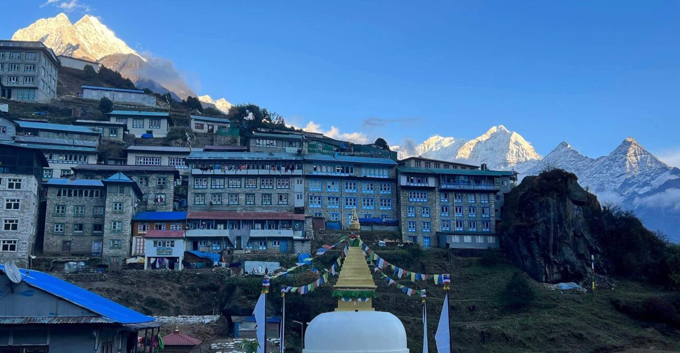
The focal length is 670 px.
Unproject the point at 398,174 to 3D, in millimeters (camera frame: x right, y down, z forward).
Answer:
(6153, -195, 70812)

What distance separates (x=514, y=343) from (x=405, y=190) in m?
25.2

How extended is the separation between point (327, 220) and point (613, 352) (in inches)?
1193

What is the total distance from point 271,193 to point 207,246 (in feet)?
29.6

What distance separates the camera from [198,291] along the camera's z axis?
53719 millimetres

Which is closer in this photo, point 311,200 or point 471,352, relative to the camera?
point 471,352

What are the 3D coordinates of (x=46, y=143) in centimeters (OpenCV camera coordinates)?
(-3184, -357, 7262)

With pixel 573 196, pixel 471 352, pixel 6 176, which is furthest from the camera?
pixel 573 196

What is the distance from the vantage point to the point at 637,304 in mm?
54312

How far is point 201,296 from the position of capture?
53.3m

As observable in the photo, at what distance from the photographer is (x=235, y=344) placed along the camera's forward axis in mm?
43500

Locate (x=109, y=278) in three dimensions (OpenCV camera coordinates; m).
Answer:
(-18.52, 8.23, 53.84)

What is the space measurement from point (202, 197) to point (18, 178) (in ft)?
56.1

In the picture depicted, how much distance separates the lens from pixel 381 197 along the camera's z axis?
70625mm

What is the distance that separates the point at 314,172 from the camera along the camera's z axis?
69.1 m

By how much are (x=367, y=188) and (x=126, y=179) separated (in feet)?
79.8

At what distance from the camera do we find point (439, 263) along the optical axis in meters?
63.5

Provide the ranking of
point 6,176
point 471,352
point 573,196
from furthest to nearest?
point 573,196 > point 6,176 > point 471,352

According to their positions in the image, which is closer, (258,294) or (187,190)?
(258,294)

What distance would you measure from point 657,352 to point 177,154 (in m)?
51.4

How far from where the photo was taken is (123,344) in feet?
102

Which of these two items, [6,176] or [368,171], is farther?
[368,171]

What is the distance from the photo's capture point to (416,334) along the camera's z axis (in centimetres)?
4788
